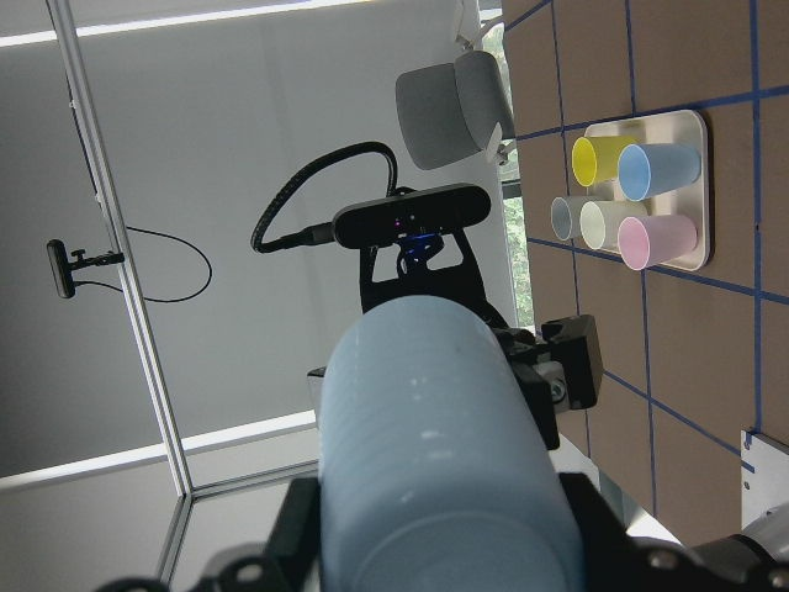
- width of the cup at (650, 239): 65 millimeters
